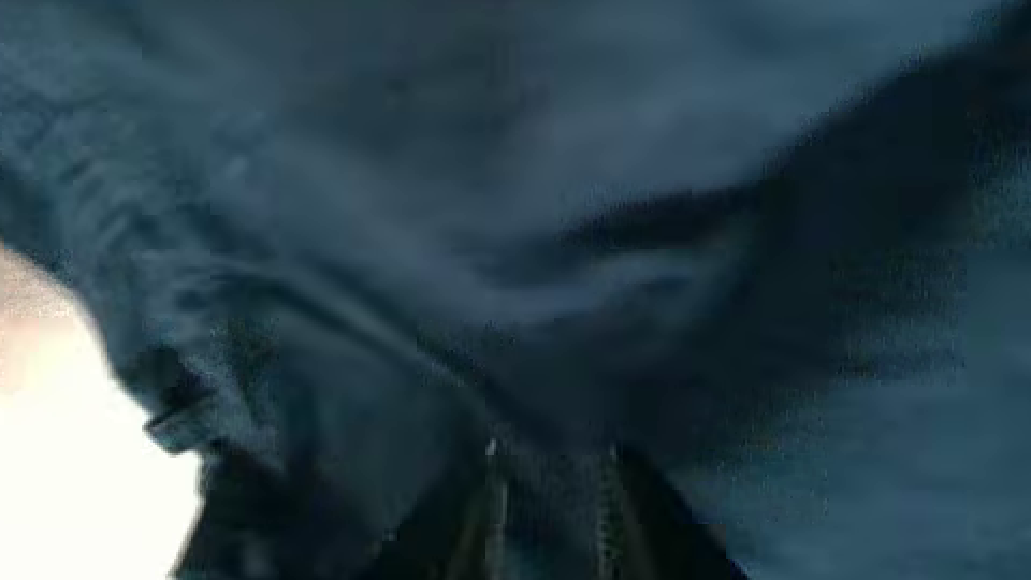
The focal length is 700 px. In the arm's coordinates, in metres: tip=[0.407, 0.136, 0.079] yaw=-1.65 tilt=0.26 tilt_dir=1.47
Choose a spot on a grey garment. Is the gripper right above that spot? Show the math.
Grey garment: at (561, 145)
Where the gripper would land: (636, 237)
Error right in the image ≈ -0.020 m
Error up in the image ≈ 0.021 m
Image right, in the arm's axes = (cos(yaw), sin(yaw)) = (cos(-1.65), sin(-1.65)) = (-0.079, -0.997)
Image up, in the arm's axes = (-sin(yaw), cos(yaw)) = (0.997, -0.079)
Move = error right * image right + error up * image up = -0.020 * (-0.079, -0.997) + 0.021 * (0.997, -0.079) = (0.023, 0.018) m
Target = tip + move = (0.407, 0.136) + (0.023, 0.018) = (0.430, 0.154) m
Length of the move = sqrt(0.023^2 + 0.018^2) = 0.029 m
Lined up (within 0.02 m)? 0.029 >= 0.02, so no
